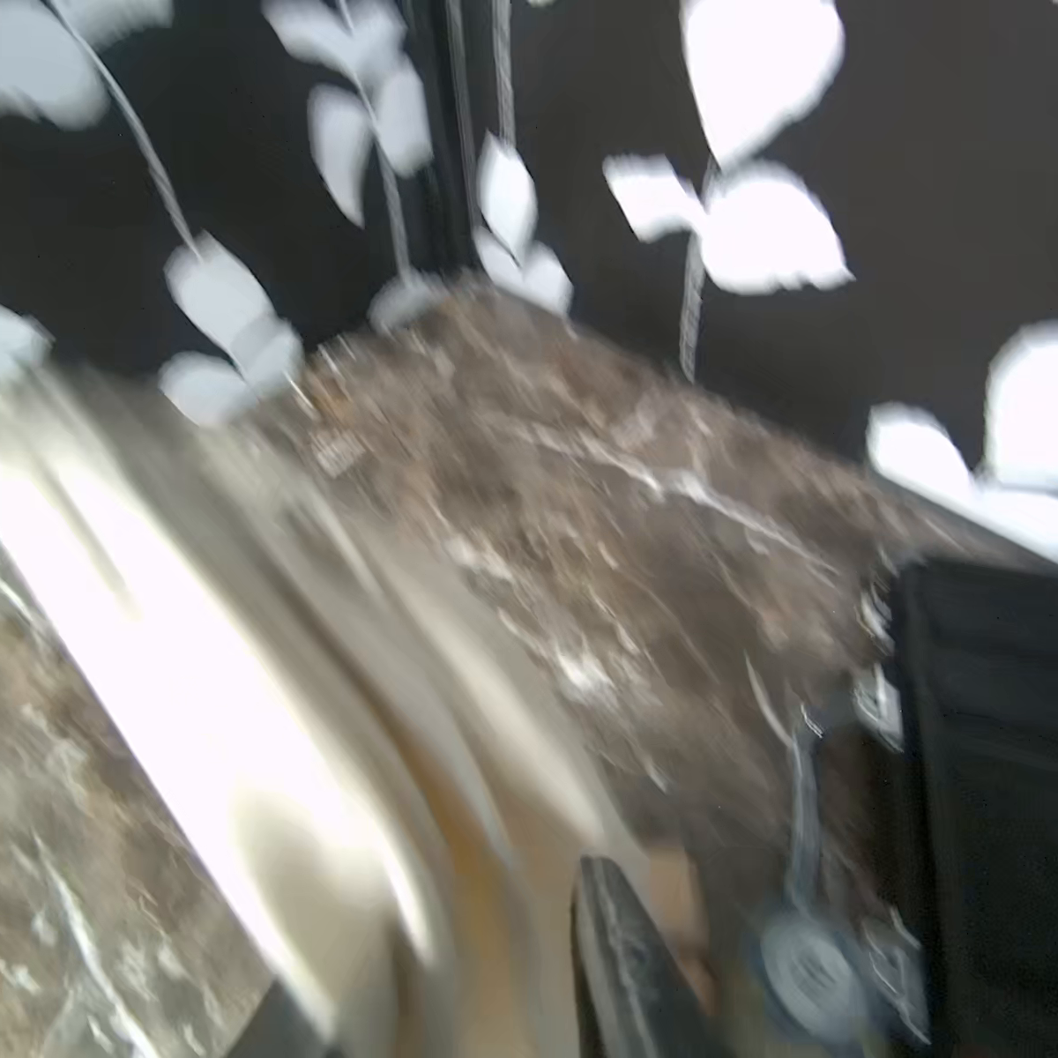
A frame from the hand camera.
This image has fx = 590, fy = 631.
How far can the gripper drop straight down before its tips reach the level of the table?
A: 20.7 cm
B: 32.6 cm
A: 20.7 cm
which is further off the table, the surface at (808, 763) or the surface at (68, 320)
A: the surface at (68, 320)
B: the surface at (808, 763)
A: the surface at (68, 320)
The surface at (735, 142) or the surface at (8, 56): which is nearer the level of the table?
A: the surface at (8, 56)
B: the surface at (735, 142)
B: the surface at (735, 142)
